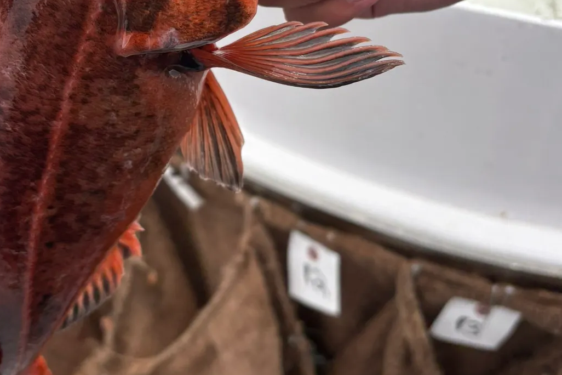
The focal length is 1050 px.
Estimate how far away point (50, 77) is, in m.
0.413
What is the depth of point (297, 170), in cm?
64.3
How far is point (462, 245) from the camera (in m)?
0.605
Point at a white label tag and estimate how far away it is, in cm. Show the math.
Pixel: (475, 324)
Opposite edges: (433, 323), (516, 325)
Apparent span = √((516 − 433)² + (325 − 323)²) = 83 px
Real span ≈ 5.0 cm
Distance = focal length × real span ÷ apparent span = 1050 × 5.0 ÷ 83 = 63.3 cm
